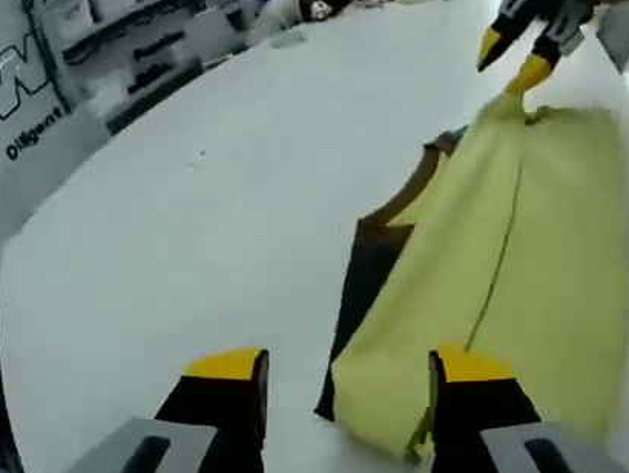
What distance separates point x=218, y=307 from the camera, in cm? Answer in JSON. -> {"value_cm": 25}
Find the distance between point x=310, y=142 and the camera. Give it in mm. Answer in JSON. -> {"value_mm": 385}
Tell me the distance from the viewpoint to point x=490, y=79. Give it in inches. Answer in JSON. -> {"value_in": 15}
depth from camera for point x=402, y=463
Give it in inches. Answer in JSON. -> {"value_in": 5}
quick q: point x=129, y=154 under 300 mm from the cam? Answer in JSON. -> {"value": false}
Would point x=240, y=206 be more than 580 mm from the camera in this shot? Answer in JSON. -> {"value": false}
